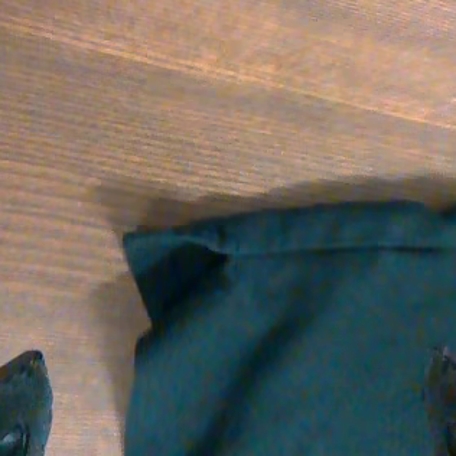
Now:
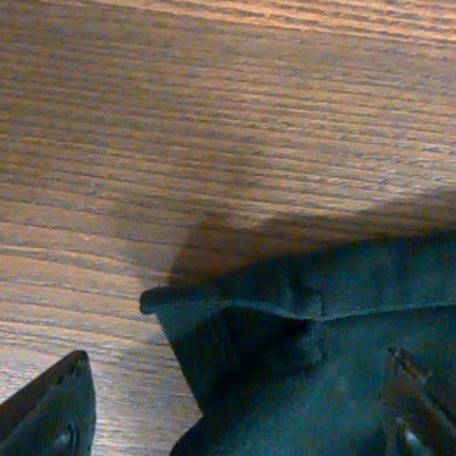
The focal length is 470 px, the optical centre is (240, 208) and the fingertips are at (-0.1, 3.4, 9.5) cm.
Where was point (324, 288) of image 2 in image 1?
[238, 235]
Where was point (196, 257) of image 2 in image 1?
[153, 218]
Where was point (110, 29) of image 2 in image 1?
[105, 68]
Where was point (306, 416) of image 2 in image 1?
[226, 320]
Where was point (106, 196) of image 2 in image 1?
[95, 176]
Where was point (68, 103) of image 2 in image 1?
[73, 113]
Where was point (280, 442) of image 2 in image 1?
[207, 338]
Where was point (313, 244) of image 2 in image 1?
[229, 211]
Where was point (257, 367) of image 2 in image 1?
[194, 286]
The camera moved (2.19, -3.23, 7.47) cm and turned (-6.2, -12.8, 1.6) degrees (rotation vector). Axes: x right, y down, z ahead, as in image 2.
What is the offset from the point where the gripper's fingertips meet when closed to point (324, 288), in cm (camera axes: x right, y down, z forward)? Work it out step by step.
In image 1: (238, 235)
Lens distortion: small
With the camera's turn undone = (238, 235) rotated by (6.2, 12.8, -1.6) degrees = (345, 182)
Parallax in y = 182 − 288 = -106 px
Pixels from centre = 182 − 208 = -26 px
Depth = (focal length × move down − pixels from centre × move ahead) ÷ parallax = (470 × (-3.23) − (-26) × 7.47) ÷ (-106) = (-1518.1 − (-194.22)) ÷ (-106) = -1323.88 ÷ (-106) = 12.5 cm
Right of the camera = (x − centre x) × depth ÷ focal length = (324 − 240) × 12.5 ÷ 470 = 2.2 cm
Down from the camera = (y − centre y) × depth ÷ focal length = (288 − 208) × 12.5 ÷ 470 = 2.1 cm
From the fingertips = (right, down, depth) − fingertips = (2.2, 2.1, 12.5) − (-0.1, 3.4, 9.5) = (2.3, -1.3, 3.0) cm
Would the fingertips close on that exact spot? no
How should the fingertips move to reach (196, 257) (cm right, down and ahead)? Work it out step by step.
In image 1: (153, 218)
Lens distortion: small
With the camera's turn undone = (153, 218) rotated by (6.2, 12.8, -1.6) degrees = (259, 168)
Parallax in y = 168 − 257 = -89 px
Pixels from centre = 168 − 208 = -40 px
Depth = (focal length × move down − pixels from centre × move ahead) ÷ parallax = (470 × (-3.23) − (-40) × 7.47) ÷ (-89) = (-1518.1 − (-298.8)) ÷ (-89) = -1219.3 ÷ (-89) = 13.7 cm
Right of the camera = (x − centre x) × depth ÷ focal length = (196 − 240) × 13.7 ÷ 470 = -1.3 cm
Down from the camera = (y − centre y) × depth ÷ focal length = (257 − 208) × 13.7 ÷ 470 = 1.4 cm
From the fingertips = (right, down, depth) − fingertips = (-1.3, 1.4, 13.7) − (-0.1, 3.4, 9.5) = (-1.2, -2.0, 4.2) cm
Would the fingertips close on that exact spot? no
